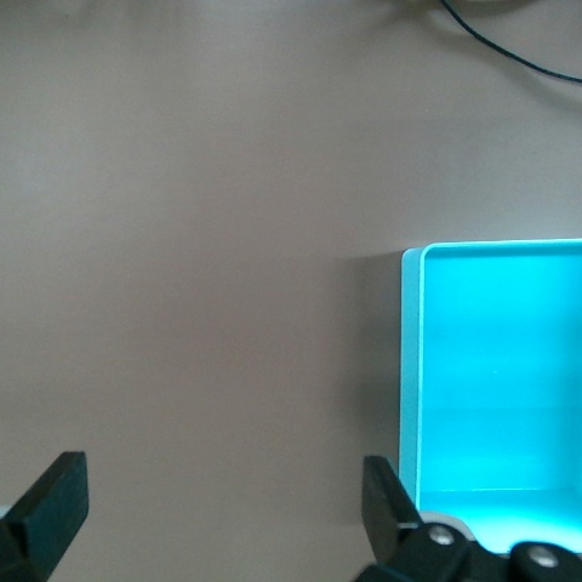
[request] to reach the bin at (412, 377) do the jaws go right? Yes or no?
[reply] yes
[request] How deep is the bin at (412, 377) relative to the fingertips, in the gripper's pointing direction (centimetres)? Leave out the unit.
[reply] 31.8
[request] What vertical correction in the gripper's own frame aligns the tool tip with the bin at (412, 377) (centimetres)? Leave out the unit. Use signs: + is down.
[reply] 6.6
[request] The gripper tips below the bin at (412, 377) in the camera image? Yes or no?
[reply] yes
